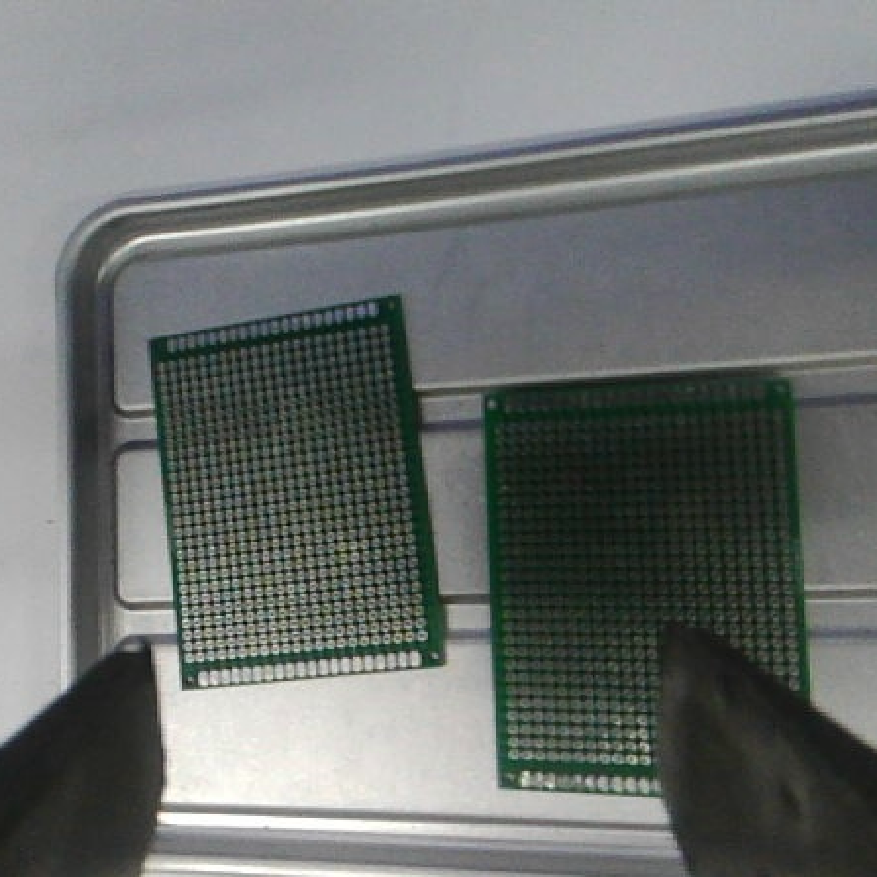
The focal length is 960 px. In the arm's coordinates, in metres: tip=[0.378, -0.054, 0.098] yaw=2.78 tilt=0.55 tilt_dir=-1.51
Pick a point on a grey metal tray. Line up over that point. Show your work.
Grey metal tray: pixel (825, 246)
Where the gripper would land: (516, 656)
Offset right in the image ≈ 0.065 m
Offset up in the image ≈ 0.080 m
Image right, in the arm's axes = (cos(yaw), sin(yaw)) = (cos(2.78), sin(2.78)) = (-0.935, 0.354)
Image up, in the arm's axes = (-sin(yaw), cos(yaw)) = (-0.354, -0.935)
Move = offset right · image right + offset up · image up = 0.065 · (-0.935, 0.354) + 0.080 · (-0.354, -0.935) = (-0.089, -0.052) m
Goal = tip + move = (0.378, -0.054) + (-0.089, -0.052) = (0.289, -0.106) m
Length of the move = √((-0.089)² + (-0.052)²) = 0.103 m
Already lined up (within 0.02 m)? 0.103 ≥ 0.02, so no
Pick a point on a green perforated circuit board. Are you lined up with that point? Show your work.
Green perforated circuit board: pixel (642, 499)
Where the gripper would land: (516, 656)
Offset right in the image ≈ 0.028 m
Offset up in the image ≈ 0.032 m
Image right, in the arm's axes = (cos(yaw), sin(yaw)) = (cos(2.78), sin(2.78)) = (-0.935, 0.354)
Image up, in the arm's axes = (-sin(yaw), cos(yaw)) = (-0.354, -0.935)
Move = offset right · image right + offset up · image up = 0.028 · (-0.935, 0.354) + 0.032 · (-0.354, -0.935) = (-0.038, -0.020) m
Goal = tip + move = (0.378, -0.054) + (-0.038, -0.020) = (0.340, -0.074) m
Length of the move = √((-0.038)² + (-0.020)²) = 0.043 m
Lined up (within 0.02 m)? 0.043 ≥ 0.02, so no
